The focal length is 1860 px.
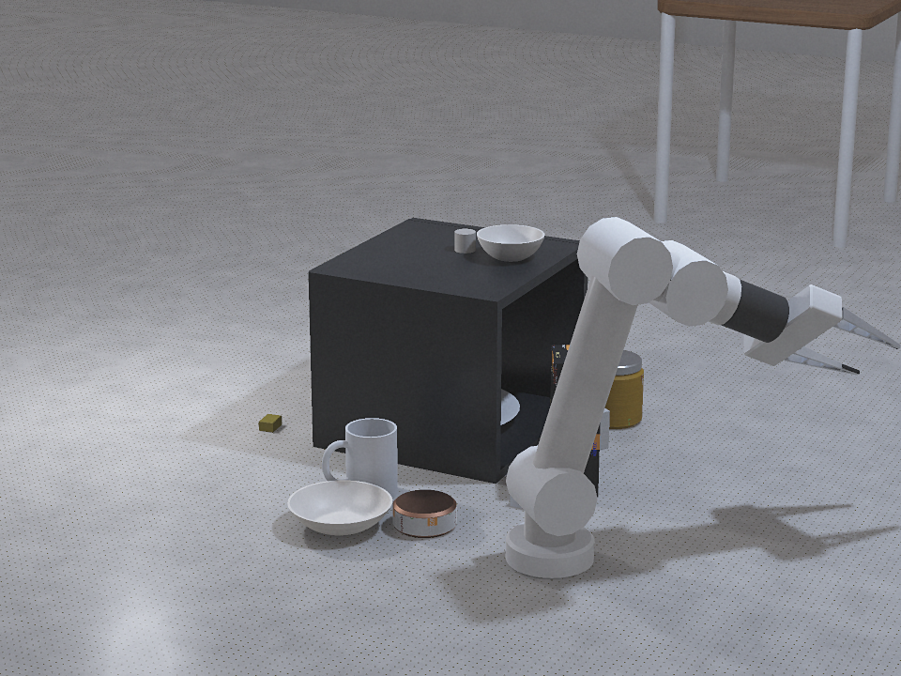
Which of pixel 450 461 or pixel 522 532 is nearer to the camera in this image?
pixel 522 532

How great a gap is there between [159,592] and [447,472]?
508 millimetres

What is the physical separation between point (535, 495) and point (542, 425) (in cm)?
48.6

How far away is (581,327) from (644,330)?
3.133 ft

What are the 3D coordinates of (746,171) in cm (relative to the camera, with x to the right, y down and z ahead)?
(67.7, -38.1, 426.4)

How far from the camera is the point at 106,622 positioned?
2224 mm

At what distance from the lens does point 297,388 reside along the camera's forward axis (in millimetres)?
2960

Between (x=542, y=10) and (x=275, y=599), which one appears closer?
(x=275, y=599)

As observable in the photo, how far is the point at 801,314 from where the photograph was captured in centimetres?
235.0

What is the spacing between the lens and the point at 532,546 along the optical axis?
2.339 m

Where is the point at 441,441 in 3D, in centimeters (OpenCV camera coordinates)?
(-1.3, 14.6, 262.8)

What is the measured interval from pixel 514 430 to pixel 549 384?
0.148 meters

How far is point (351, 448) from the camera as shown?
2531 mm

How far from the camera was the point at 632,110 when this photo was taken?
4866 millimetres

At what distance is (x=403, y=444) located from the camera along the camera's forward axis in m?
2.660

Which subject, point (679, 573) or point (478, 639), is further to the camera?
point (679, 573)

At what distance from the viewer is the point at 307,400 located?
2.910 meters
